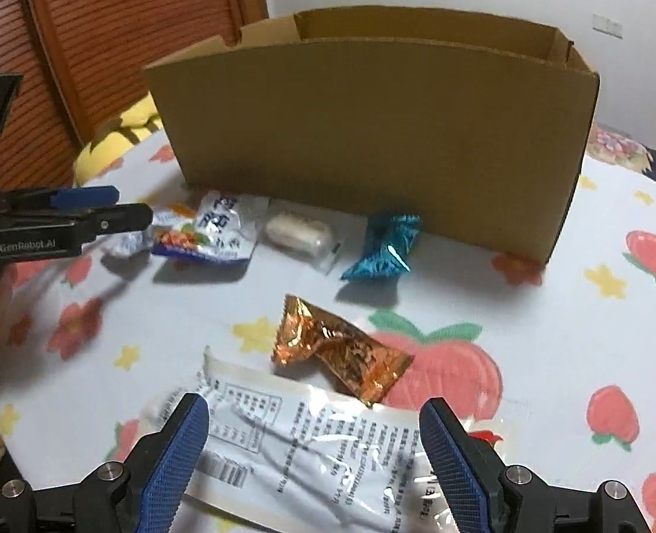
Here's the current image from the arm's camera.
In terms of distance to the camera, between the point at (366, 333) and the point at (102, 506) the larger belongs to the point at (366, 333).
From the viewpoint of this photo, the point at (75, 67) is 25 in away.
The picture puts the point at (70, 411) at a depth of 6 in.
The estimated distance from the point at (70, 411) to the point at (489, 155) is 11 in.
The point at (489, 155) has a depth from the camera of 7 in.
